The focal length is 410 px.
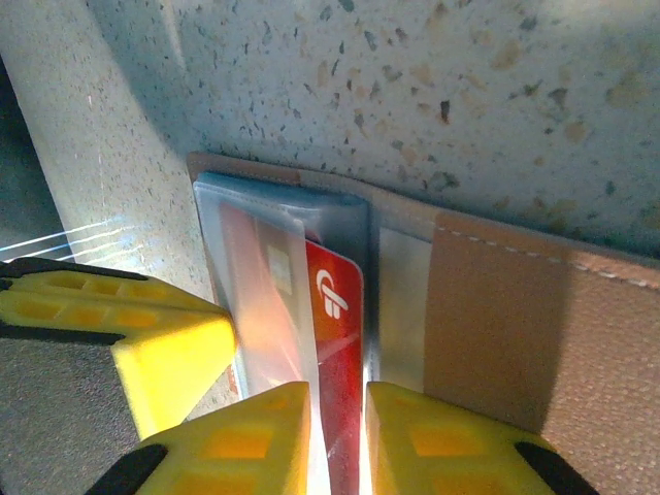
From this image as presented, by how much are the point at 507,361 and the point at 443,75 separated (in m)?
0.05

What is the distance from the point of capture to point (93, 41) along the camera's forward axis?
19.0cm

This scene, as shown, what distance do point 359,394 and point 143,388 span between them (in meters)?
0.05

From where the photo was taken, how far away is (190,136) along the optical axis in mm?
144

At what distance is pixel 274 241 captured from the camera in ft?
0.30

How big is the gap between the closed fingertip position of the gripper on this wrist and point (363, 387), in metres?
0.007

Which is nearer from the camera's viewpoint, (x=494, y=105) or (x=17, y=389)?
(x=494, y=105)

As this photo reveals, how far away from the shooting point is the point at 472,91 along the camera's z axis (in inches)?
2.47

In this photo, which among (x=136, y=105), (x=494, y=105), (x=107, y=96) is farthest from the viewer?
(x=107, y=96)

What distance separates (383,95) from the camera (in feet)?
0.25

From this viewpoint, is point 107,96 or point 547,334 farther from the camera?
point 107,96

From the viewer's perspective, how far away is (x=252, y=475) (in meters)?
0.06

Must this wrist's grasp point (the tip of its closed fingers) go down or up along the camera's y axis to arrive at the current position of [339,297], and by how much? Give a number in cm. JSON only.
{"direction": "up", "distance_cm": 2.5}

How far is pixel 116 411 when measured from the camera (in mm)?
100

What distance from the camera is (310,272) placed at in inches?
3.34

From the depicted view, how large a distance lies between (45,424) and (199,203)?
0.07 meters

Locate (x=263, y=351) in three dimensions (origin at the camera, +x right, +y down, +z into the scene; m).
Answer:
(-0.020, 0.029, 0.116)

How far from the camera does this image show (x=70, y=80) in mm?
246

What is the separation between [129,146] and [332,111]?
6.07 inches

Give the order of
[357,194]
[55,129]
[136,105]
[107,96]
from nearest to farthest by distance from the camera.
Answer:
[357,194] → [136,105] → [107,96] → [55,129]

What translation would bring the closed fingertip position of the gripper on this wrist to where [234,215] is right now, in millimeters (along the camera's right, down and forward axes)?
(-26, -44, 10)

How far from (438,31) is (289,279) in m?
0.06

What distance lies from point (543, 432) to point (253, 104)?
3.89 inches

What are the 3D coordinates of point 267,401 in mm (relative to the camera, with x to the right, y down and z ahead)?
(-12, 29, 79)

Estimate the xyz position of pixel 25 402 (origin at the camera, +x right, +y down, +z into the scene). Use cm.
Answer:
(-7.1, 3.5, 9.3)

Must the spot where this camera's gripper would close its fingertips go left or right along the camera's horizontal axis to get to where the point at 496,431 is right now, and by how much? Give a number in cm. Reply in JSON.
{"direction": "right", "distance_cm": 2.6}
